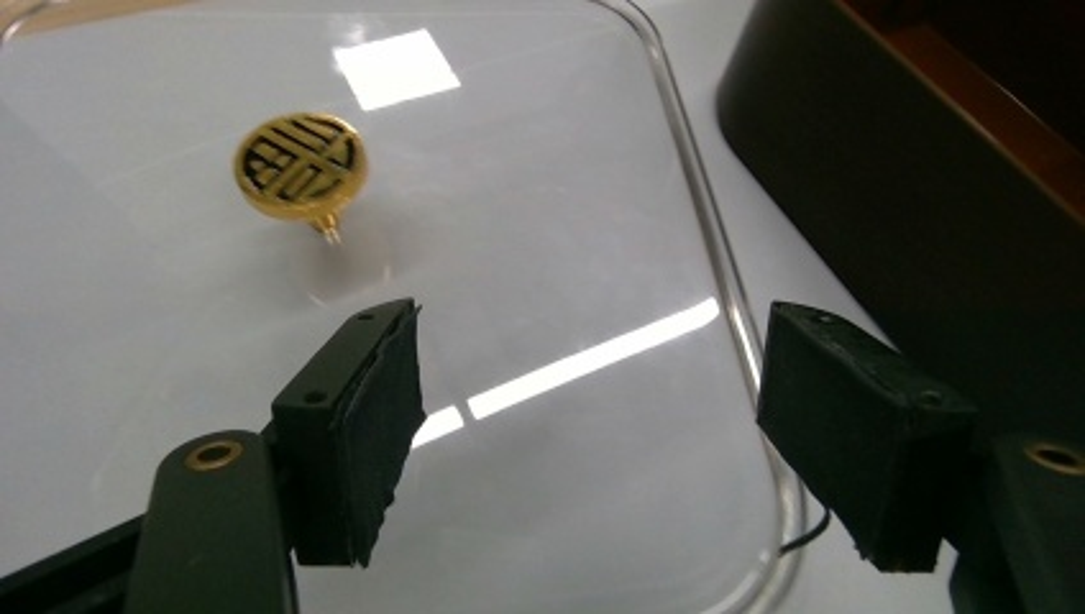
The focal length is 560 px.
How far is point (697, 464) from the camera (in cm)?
15.5
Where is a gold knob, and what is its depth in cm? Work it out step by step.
Position in the image: (300, 159)
Edges: (241, 143), (361, 188)
Size in pixels = √((361 - 241)² + (188 - 143)²) = 128 px
Physical size ≈ 3.4 cm
Depth = focal length · physical size / size in pixels = 560 · 3.4 / 128 = 14.9 cm
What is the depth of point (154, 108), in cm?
19.7
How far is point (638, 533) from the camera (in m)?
0.146
